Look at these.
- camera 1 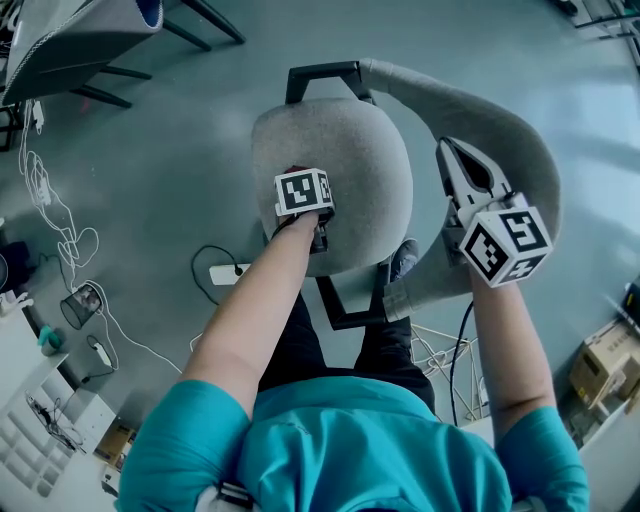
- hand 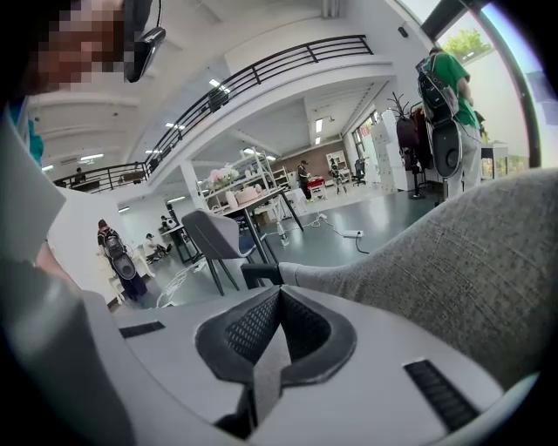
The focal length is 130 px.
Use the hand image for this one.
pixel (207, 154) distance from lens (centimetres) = 374
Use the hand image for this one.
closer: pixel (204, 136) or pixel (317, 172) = pixel (204, 136)
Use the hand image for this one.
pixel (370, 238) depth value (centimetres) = 123
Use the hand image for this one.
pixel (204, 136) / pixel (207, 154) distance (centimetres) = 141
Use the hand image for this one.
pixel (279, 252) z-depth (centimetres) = 164
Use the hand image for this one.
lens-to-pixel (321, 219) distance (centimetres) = 219
